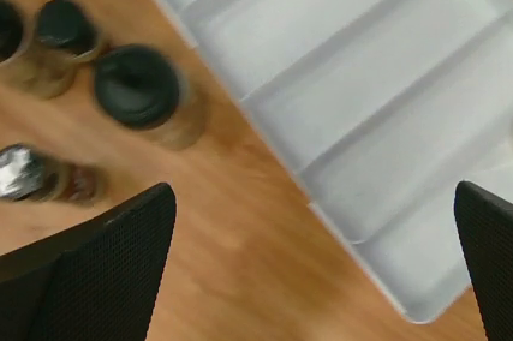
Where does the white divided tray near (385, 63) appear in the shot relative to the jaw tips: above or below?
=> above
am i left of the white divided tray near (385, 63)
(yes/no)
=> yes
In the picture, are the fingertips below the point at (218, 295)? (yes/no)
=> no
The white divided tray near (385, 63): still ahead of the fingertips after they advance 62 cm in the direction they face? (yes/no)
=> no
